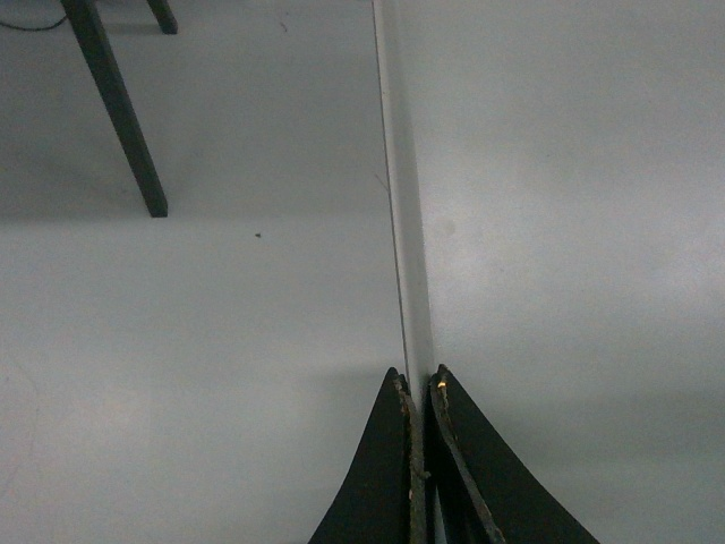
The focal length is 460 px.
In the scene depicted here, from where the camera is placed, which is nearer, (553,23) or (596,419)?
(596,419)

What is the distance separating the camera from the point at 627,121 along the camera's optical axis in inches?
5.18

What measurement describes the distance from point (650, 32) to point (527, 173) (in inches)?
2.73

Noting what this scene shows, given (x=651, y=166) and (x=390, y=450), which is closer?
(x=390, y=450)

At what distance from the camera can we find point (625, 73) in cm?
13.7

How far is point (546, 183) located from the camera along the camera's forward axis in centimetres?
12.4

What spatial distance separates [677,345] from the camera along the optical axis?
112mm

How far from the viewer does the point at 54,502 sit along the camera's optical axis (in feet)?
2.614

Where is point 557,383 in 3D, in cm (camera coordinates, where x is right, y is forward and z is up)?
(4.3, 10.7, -2.4)

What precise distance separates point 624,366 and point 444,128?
0.077 meters

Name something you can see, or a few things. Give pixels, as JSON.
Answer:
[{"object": "dark checkout leg", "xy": [119, 113]}]

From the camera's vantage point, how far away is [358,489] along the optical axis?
68 mm

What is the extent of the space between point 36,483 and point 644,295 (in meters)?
1.028

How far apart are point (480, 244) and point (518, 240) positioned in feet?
0.033

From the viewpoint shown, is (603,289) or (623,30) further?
(623,30)

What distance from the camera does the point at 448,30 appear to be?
136 mm

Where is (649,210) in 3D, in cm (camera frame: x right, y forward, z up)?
(7.5, 12.3, 1.9)

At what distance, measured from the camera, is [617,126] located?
0.131 metres
